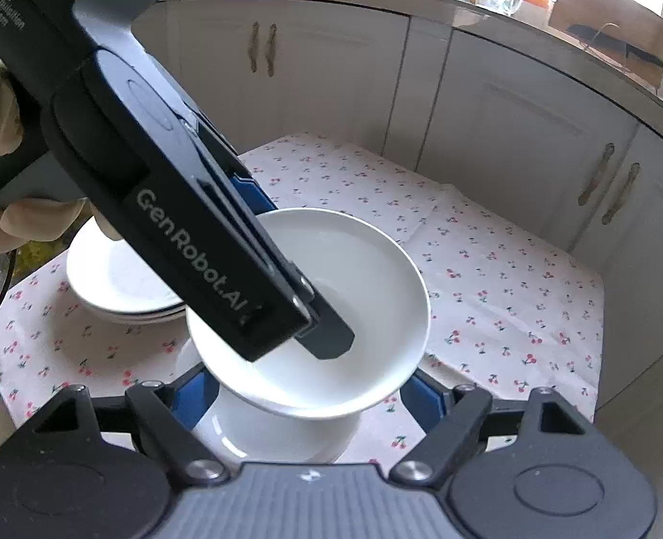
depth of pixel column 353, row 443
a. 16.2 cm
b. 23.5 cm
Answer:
b
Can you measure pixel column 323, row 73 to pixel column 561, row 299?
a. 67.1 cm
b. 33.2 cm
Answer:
a
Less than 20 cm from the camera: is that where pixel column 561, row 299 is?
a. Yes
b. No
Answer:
b
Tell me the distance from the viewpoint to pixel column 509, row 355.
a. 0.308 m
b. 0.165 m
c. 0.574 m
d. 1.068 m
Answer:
a
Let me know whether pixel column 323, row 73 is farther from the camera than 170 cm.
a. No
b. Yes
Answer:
a
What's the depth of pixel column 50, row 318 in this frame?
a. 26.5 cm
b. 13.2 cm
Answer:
a
